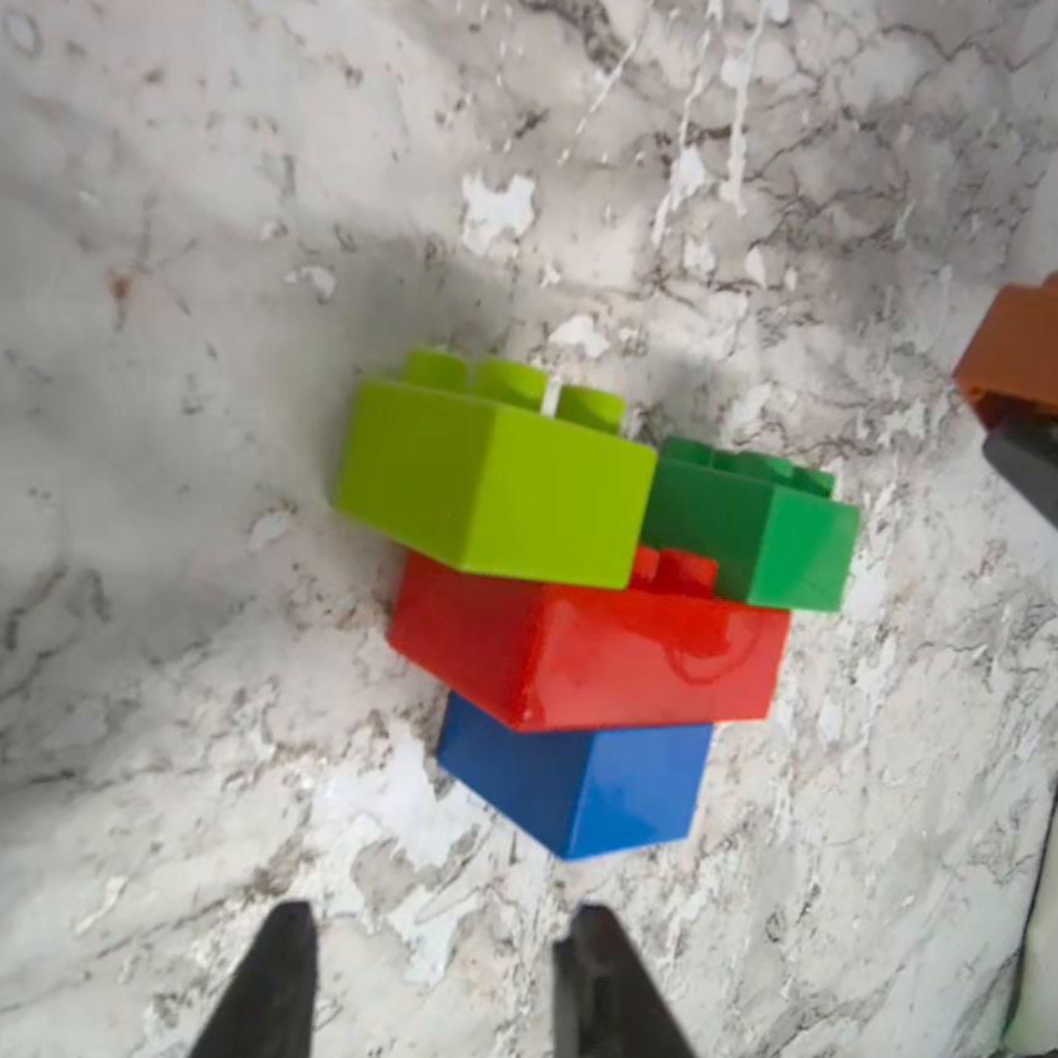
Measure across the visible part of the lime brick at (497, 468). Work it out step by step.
Physical size ≈ 4.2 cm
Edges: (348, 433), (645, 503)
Size in pixels = sqrt((645 - 348)^2 + (503 - 433)^2) = 305 px
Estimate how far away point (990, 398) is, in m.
0.129
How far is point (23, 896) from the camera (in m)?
0.108
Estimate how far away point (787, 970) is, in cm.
24.9
